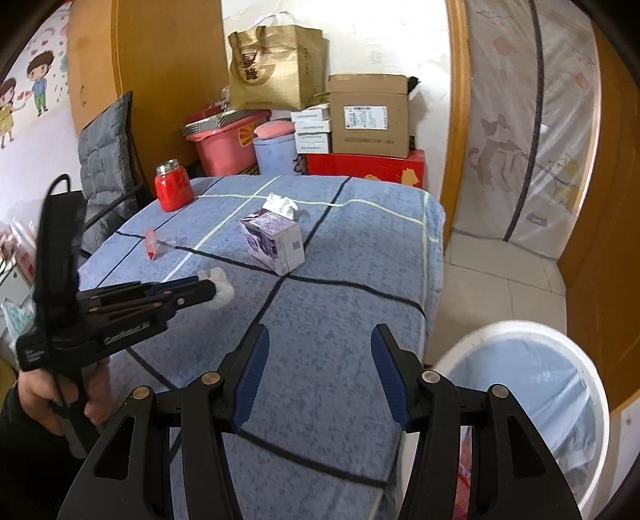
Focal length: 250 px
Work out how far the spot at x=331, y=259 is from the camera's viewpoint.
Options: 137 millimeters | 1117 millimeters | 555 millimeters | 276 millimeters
276 millimeters
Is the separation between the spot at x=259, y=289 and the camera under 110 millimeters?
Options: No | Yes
No
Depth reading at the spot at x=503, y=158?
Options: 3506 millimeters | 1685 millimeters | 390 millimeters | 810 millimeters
810 millimeters
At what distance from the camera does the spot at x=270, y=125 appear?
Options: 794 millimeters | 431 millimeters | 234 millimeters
794 millimeters
